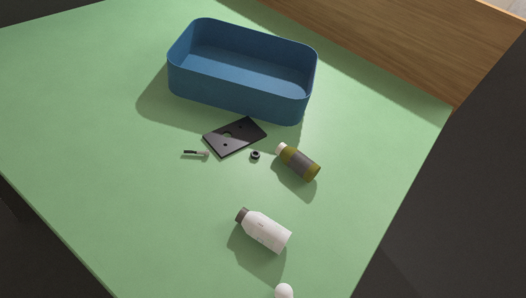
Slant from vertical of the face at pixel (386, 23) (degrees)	0°
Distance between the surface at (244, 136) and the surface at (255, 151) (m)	0.050 meters
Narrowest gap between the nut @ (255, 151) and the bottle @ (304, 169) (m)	0.032 meters
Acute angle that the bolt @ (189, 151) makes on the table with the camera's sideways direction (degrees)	4°
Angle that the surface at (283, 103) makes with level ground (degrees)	90°
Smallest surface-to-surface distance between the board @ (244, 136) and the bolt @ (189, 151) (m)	0.012 meters
